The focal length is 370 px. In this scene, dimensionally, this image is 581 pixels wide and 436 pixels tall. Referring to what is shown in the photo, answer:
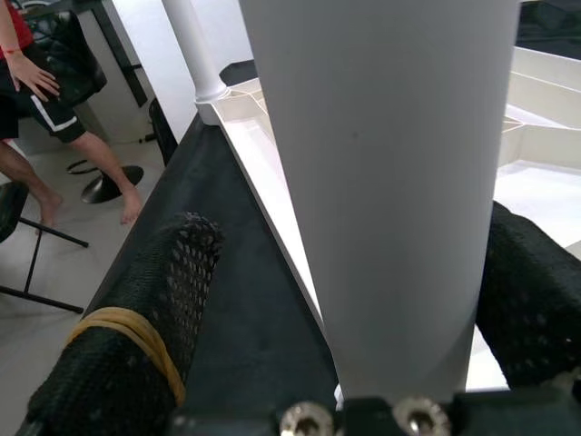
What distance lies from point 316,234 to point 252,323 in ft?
0.661

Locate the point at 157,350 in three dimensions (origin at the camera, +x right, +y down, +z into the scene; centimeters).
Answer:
(-2.3, 2.3, 6.0)

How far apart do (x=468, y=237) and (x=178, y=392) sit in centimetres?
5.7

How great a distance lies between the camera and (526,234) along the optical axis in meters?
0.070

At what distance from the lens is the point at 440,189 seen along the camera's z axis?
5.7 cm

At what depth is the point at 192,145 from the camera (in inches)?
20.39

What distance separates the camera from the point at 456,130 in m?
0.054

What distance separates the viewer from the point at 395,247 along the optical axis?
6.1 cm

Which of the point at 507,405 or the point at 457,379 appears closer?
the point at 507,405

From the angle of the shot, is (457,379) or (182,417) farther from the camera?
(457,379)

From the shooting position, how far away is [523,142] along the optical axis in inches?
11.96

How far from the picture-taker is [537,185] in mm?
279

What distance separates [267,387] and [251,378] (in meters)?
0.011

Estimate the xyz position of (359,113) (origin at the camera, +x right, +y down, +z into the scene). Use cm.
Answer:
(0.9, -1.4, 5.3)

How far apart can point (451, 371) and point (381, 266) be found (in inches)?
1.39

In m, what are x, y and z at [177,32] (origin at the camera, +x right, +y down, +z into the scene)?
(-0.174, -0.271, 0.543)

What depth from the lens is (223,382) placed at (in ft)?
0.731

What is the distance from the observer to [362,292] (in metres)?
0.067

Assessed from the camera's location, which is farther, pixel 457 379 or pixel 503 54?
pixel 457 379

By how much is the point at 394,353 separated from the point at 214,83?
1.860 ft

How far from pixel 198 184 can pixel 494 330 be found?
391 millimetres
